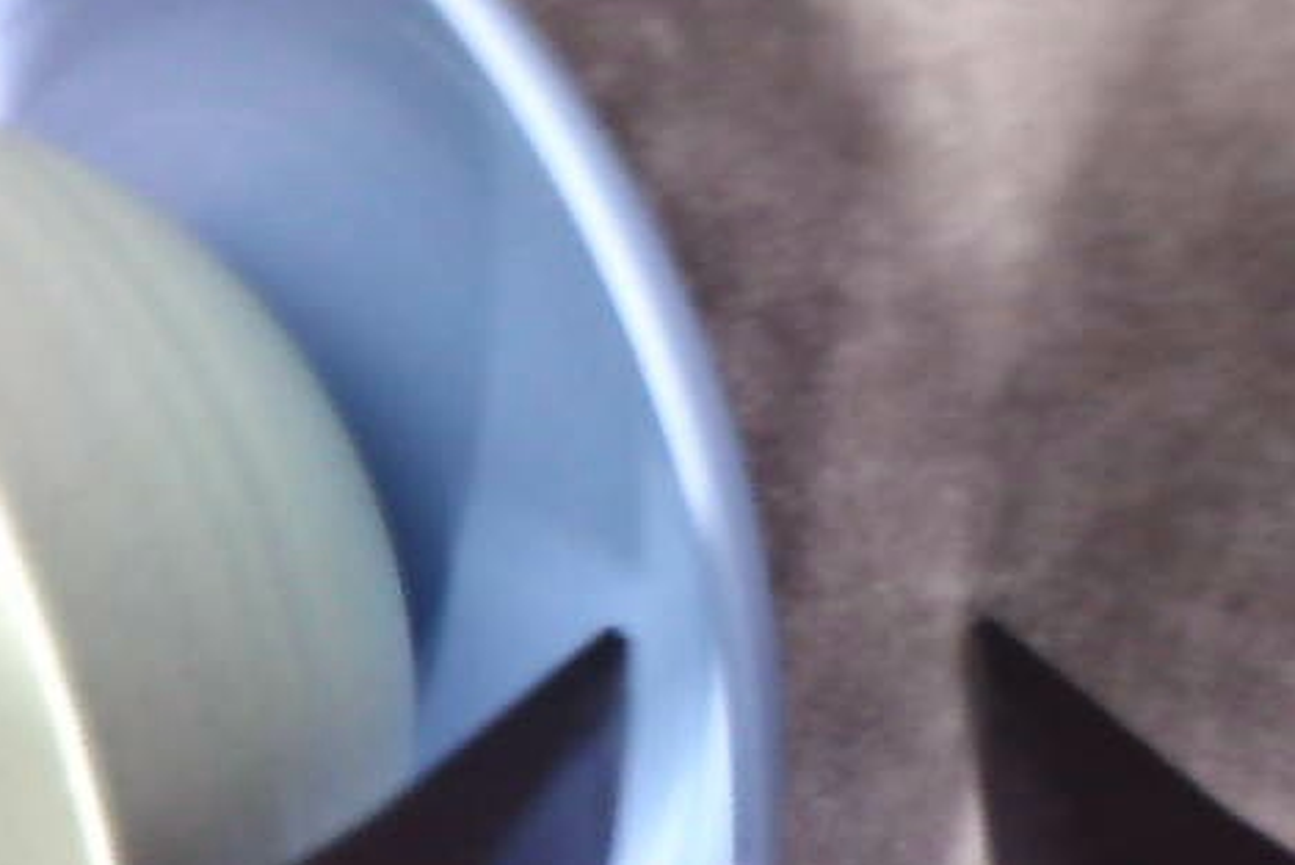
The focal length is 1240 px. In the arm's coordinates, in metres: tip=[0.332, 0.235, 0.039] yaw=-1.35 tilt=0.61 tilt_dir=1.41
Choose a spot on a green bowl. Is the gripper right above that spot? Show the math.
Green bowl: at (114, 625)
Going straight down, the gripper lands at: (805, 668)
Error right in the image ≈ -0.026 m
Error up in the image ≈ 0.015 m
Image right, in the arm's axes = (cos(yaw), sin(yaw)) = (cos(-1.35), sin(-1.35)) = (0.219, -0.976)
Image up, in the arm's axes = (-sin(yaw), cos(yaw)) = (0.976, 0.219)
Move = error right × image right + error up × image up = -0.026 × (0.219, -0.976) + 0.015 × (0.976, 0.219) = (0.009, 0.029) m
New position = tip + move = (0.332, 0.235) + (0.009, 0.029) = (0.341, 0.264) m
Distance to move = √(0.009² + 0.029²) = 0.030 m
Lined up (within 0.02 m)? 0.030 ≥ 0.02, so no
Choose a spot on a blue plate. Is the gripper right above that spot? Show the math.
Blue plate: at (528, 321)
Going straight down, the gripper lands at: (805, 668)
Error right in the image ≈ -0.028 m
Error up in the image ≈ 0.033 m
Image right, in the arm's axes = (cos(yaw), sin(yaw)) = (cos(-1.35), sin(-1.35)) = (0.219, -0.976)
Image up, in the arm's axes = (-sin(yaw), cos(yaw)) = (0.976, 0.219)
Move = error right × image right + error up × image up = -0.028 × (0.219, -0.976) + 0.033 × (0.976, 0.219) = (0.026, 0.035) m
New position = tip + move = (0.332, 0.235) + (0.026, 0.035) = (0.358, 0.270) m
Distance to move = √(0.026² + 0.035²) = 0.044 m
Lined up (within 0.02 m)? 0.044 ≥ 0.02, so no
